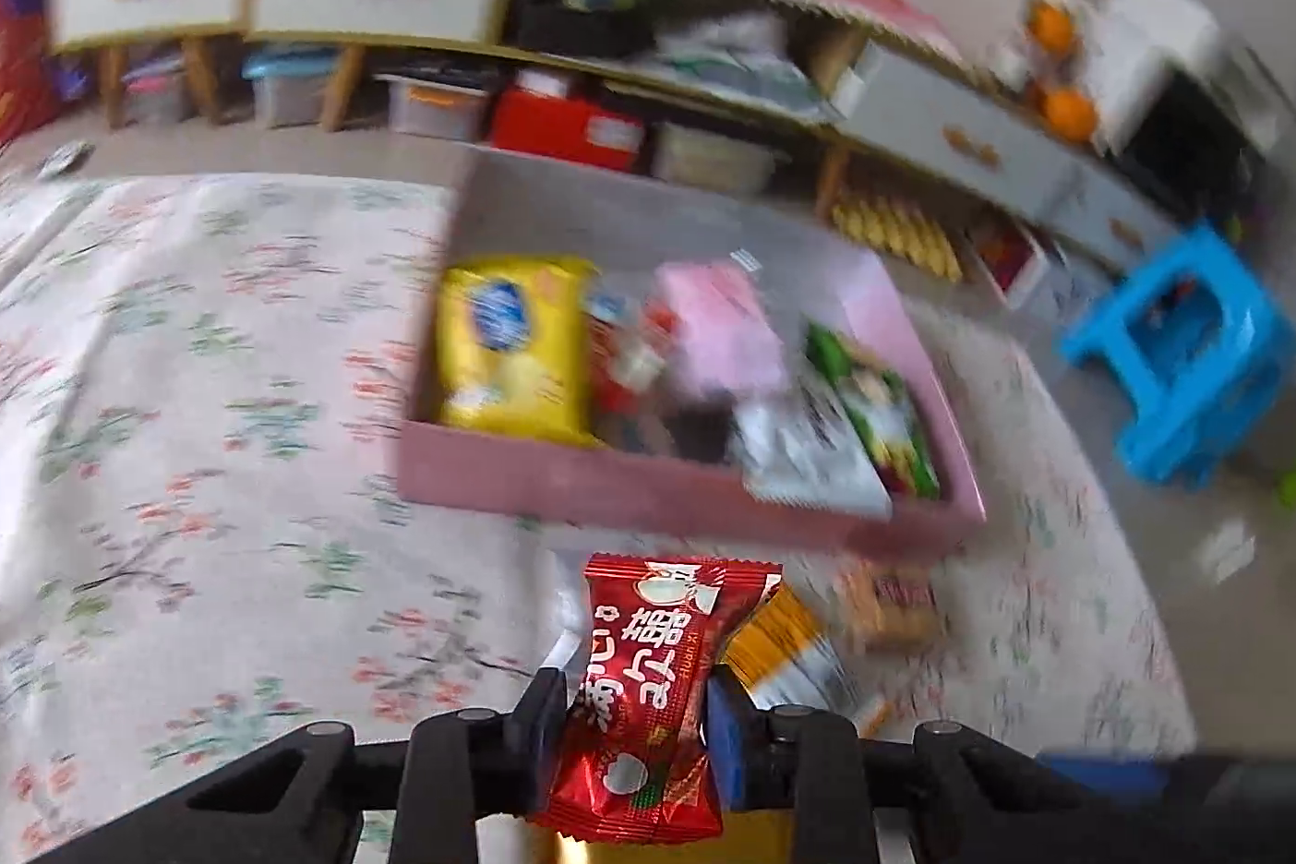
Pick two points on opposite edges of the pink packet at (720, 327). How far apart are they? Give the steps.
Physical span ~ 3.8 cm
Edges: (672, 338), (768, 318)
Span in the image = sqrt((768 - 672)**2 + (338 - 318)**2) = 98 px
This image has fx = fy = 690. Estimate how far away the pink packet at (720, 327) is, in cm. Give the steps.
Depth = focal length * physical span / span in the image = 690 * 3.8 / 98 = 26.8 cm
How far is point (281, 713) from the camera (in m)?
0.191
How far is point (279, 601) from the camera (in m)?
0.209
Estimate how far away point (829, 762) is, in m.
0.086
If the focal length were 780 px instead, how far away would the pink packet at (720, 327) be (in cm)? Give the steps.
Depth = focal length * physical span / span in the image = 780 * 3.8 / 98 = 30.2 cm
